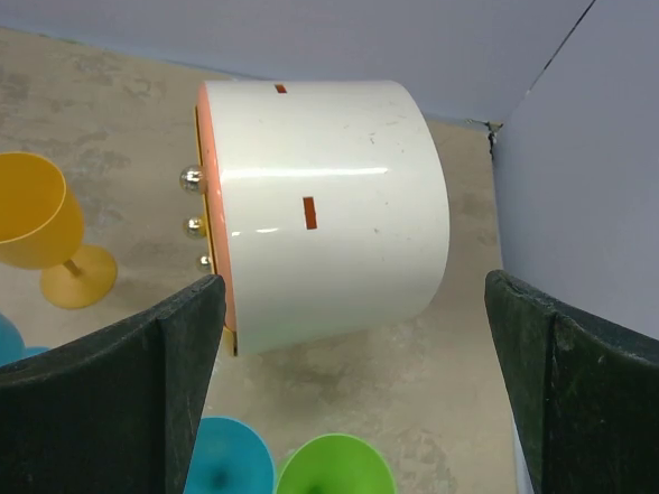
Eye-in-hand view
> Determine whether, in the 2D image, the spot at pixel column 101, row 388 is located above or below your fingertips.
below
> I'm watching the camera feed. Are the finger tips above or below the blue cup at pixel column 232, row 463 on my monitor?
above
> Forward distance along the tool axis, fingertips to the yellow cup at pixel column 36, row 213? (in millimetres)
183 millimetres
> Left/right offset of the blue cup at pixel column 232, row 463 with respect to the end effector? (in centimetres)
left by 10.1 centimetres
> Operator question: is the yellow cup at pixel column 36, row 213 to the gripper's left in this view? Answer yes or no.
yes
